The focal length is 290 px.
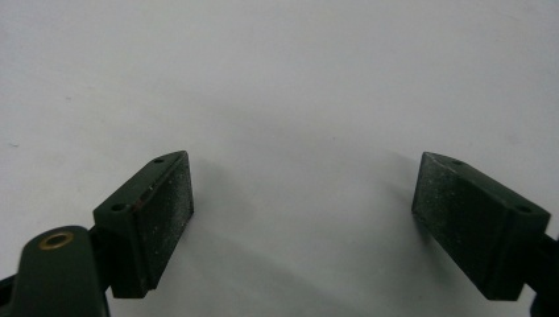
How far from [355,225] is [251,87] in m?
0.07

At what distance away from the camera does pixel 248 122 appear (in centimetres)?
11.8

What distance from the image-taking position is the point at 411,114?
12.0 centimetres

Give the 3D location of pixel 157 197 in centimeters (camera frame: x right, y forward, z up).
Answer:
(-2.9, 6.8, -0.9)

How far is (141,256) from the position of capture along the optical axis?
0.205 feet

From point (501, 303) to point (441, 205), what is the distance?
33 millimetres

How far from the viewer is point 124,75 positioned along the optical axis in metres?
0.13

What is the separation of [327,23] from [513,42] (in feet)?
0.30

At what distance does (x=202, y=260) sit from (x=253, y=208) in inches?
0.95

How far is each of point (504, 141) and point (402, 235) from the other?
61 millimetres

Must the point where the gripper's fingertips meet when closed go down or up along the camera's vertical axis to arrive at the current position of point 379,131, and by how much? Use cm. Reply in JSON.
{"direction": "up", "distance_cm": 1.7}

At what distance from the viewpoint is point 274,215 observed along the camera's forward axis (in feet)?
0.33

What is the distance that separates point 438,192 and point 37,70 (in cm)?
16.9

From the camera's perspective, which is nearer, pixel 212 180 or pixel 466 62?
pixel 212 180

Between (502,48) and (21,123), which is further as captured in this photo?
(502,48)

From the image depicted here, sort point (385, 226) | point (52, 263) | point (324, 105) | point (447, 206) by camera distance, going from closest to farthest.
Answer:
1. point (52, 263)
2. point (447, 206)
3. point (385, 226)
4. point (324, 105)

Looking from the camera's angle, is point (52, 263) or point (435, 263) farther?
point (435, 263)

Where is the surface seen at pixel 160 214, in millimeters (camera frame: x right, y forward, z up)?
(-29, 69, -14)

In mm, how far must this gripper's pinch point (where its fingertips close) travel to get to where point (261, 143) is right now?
20

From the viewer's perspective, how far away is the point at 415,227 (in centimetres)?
10.0

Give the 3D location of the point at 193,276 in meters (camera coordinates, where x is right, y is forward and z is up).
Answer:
(-0.028, 0.092, -0.038)

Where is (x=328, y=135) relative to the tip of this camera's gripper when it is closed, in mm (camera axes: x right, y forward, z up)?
(11, 3, 16)

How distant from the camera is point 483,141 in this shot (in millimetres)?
115

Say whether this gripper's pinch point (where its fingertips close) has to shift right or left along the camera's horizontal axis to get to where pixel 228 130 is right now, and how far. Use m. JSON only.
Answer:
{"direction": "left", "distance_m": 0.029}

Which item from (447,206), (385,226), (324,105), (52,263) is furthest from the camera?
(324,105)

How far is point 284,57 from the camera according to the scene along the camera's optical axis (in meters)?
0.13

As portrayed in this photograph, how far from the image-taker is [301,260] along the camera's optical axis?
0.09 m
